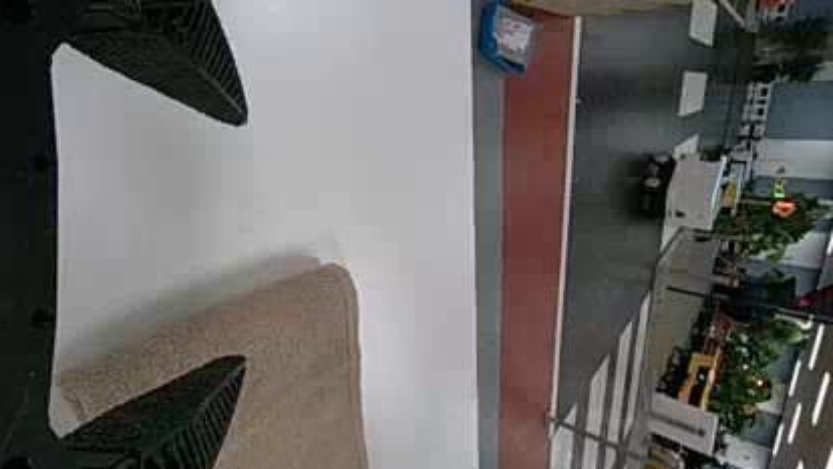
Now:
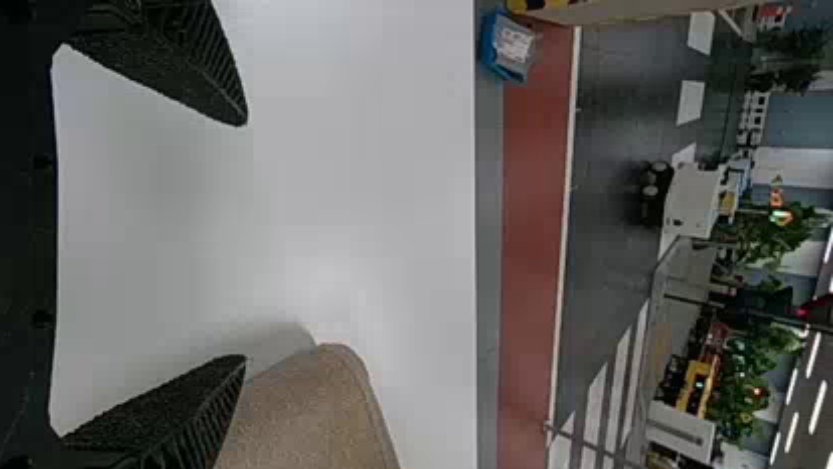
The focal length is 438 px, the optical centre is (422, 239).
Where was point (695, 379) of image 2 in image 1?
[698, 371]
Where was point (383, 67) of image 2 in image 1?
[376, 46]
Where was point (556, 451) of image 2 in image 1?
[558, 443]
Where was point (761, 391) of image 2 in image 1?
[764, 383]
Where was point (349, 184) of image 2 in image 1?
[344, 162]
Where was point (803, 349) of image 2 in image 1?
[807, 340]
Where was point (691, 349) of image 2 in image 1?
[693, 341]
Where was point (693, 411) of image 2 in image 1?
[695, 403]
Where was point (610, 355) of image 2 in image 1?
[612, 348]
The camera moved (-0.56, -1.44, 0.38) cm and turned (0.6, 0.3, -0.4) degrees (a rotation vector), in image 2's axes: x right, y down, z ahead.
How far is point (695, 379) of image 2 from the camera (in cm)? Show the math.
Match in image 1: (698, 371)
Lens distortion: small
Corrected for the turn = (698, 371) rotated by (-0.6, -0.3, 0.4) degrees = (695, 377)
Disparity in y = 377 - 379 = -2 px, too small to triangulate
Estimated depth ≈ 743.7 cm
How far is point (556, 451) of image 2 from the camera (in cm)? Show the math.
Match in image 1: (558, 443)
Lens distortion: small
Corrected for the turn = (558, 443) rotated by (-0.6, -0.3, 0.4) degrees = (555, 449)
Disparity in y = 449 - 451 = -2 px, too small to triangulate
Estimated depth ≈ 353.1 cm
